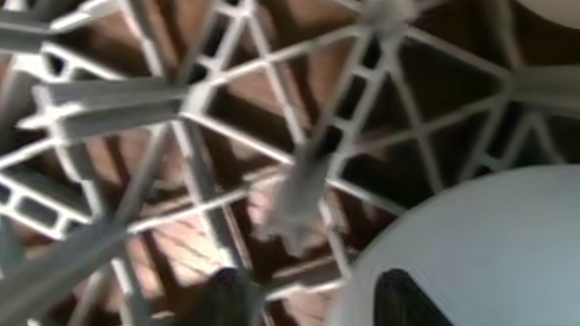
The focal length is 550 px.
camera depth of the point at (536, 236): 11 cm
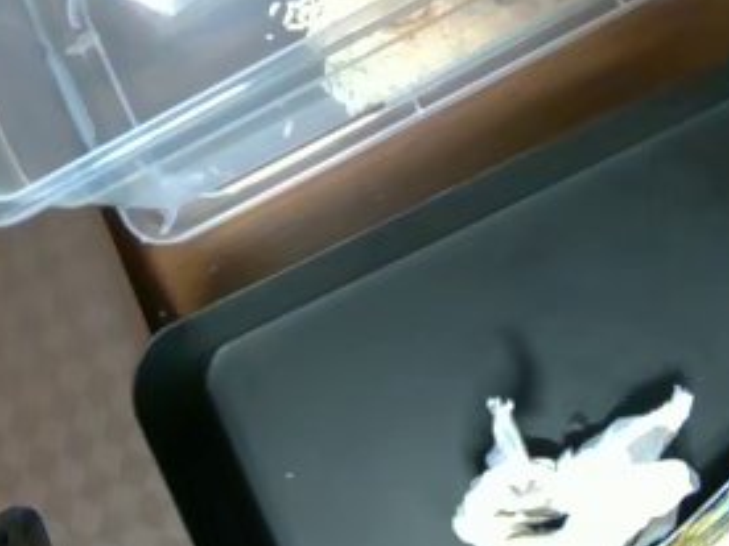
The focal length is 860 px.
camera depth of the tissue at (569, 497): 29 cm
